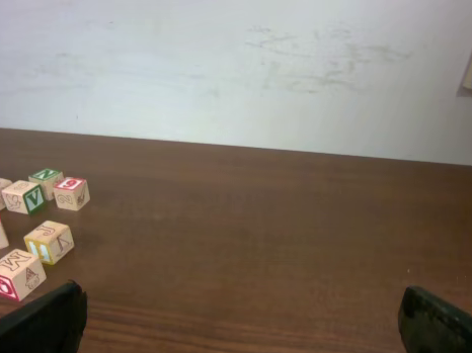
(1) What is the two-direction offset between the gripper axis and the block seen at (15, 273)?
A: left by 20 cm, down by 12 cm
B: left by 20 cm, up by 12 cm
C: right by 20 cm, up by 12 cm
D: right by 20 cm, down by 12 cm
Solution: A
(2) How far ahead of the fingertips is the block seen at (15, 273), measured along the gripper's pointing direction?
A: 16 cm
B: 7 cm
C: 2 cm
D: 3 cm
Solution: A
